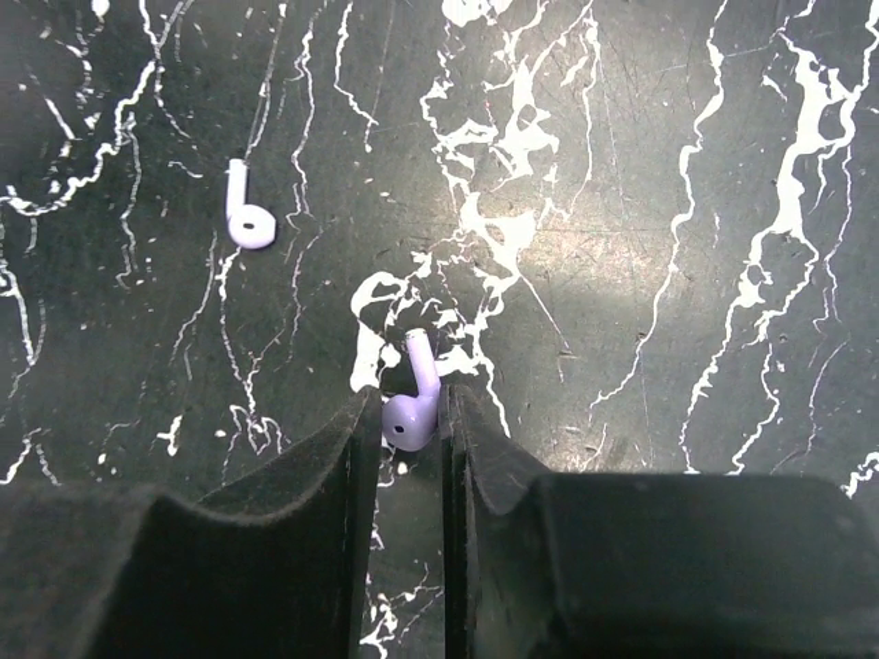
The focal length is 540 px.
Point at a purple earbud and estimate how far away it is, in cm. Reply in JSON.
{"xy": [407, 418], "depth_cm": 14.1}
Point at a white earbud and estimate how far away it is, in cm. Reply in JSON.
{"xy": [252, 223], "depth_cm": 19.2}
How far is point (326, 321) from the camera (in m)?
0.204
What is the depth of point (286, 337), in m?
0.205
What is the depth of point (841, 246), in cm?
19.1
